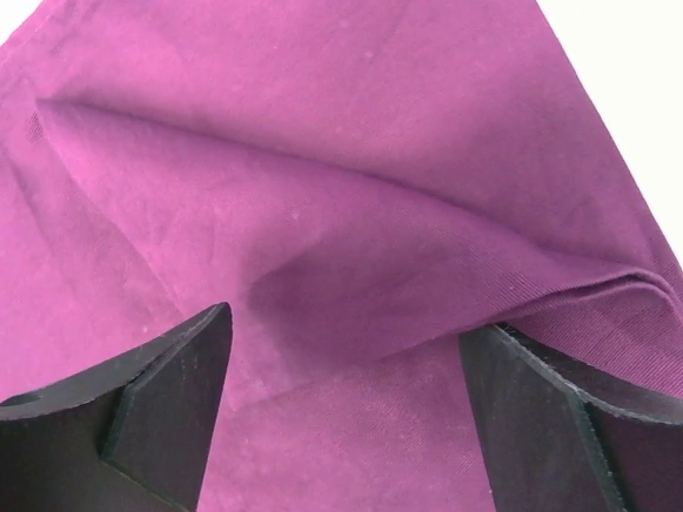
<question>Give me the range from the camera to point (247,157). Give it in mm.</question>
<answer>154 millimetres</answer>
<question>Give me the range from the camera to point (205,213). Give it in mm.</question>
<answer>155 millimetres</answer>
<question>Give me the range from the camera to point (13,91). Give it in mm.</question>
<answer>189 millimetres</answer>
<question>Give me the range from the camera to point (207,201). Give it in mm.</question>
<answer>154 millimetres</answer>
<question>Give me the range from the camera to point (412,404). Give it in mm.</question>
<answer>153 millimetres</answer>
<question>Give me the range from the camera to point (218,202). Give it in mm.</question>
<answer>153 millimetres</answer>
